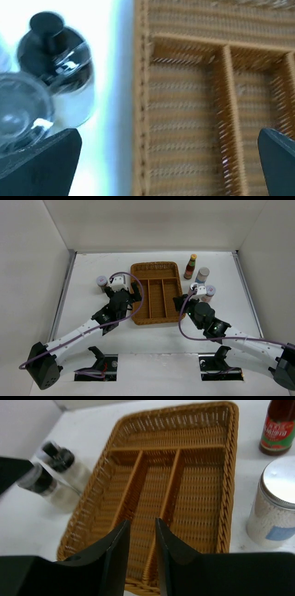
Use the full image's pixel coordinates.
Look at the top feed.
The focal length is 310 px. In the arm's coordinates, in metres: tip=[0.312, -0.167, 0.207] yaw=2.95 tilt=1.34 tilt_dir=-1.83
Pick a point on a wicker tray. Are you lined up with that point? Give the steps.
Wicker tray: pixel (139, 145)
Spot straight below the gripper: (133, 186)
Error right in the image ≈ 0.003 m
Error up in the image ≈ 0.037 m
Image right, in the arm's axes = (cos(yaw), sin(yaw)) = (cos(2.95), sin(2.95)) = (-0.982, 0.190)
Image up, in the arm's axes = (-sin(yaw), cos(yaw)) = (-0.190, -0.982)
Move = error right × image right + error up × image up = 0.003 × (-0.982, 0.190) + 0.037 × (-0.190, -0.982) = (-0.010, -0.036) m
Target = tip + move = (0.312, -0.167) + (-0.010, -0.036) = (0.302, -0.203) m
Length of the move = √((-0.010)² + (-0.036)²) = 0.037 m
Lined up (within 0.02 m)? 0.037 ≥ 0.02, so no
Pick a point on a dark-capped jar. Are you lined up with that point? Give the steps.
Dark-capped jar: pixel (54, 63)
Spot straight below the gripper: (133, 186)
Error right in the image ≈ -0.074 m
Error up in the image ≈ 0.081 m
Image right, in the arm's axes = (cos(yaw), sin(yaw)) = (cos(2.95), sin(2.95)) = (-0.982, 0.190)
Image up, in the arm's axes = (-sin(yaw), cos(yaw)) = (-0.190, -0.982)
Move = error right × image right + error up × image up = -0.074 × (-0.982, 0.190) + 0.081 × (-0.190, -0.982) = (0.057, -0.094) m
Target = tip + move = (0.312, -0.167) + (0.057, -0.094) = (0.369, -0.261) m
Length of the move = √(0.057² + (-0.094)²) = 0.110 m
Lined up (within 0.02 m)? 0.110 ≥ 0.02, so no
